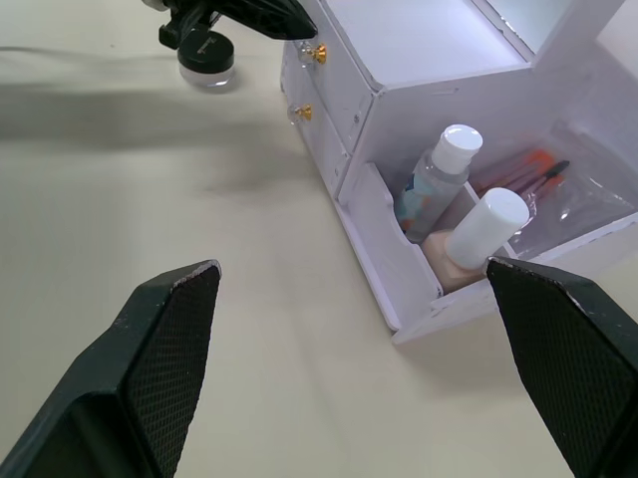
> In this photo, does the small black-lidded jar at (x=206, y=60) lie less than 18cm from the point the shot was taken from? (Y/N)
N
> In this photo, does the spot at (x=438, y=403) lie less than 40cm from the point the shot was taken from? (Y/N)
Y
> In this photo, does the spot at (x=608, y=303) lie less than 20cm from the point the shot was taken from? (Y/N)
Y
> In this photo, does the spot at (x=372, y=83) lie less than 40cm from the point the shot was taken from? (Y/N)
Y
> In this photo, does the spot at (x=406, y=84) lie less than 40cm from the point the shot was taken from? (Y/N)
Y
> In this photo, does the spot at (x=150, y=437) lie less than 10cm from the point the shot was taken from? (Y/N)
Y
